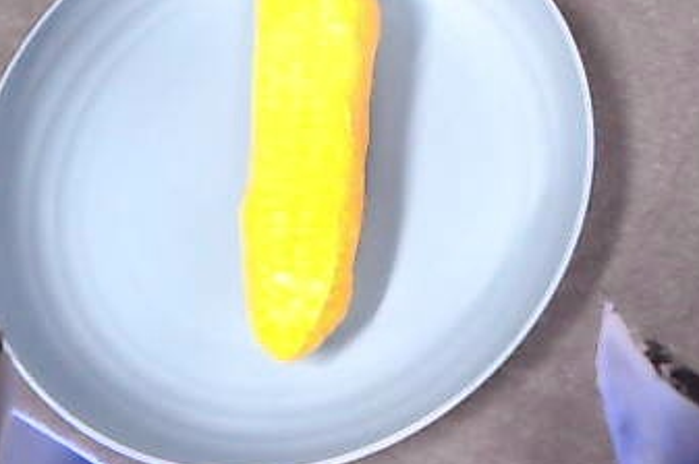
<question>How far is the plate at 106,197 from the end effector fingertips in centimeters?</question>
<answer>20.0 cm</answer>
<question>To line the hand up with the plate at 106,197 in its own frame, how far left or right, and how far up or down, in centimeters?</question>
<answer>left 6.9 cm / down 5.1 cm</answer>
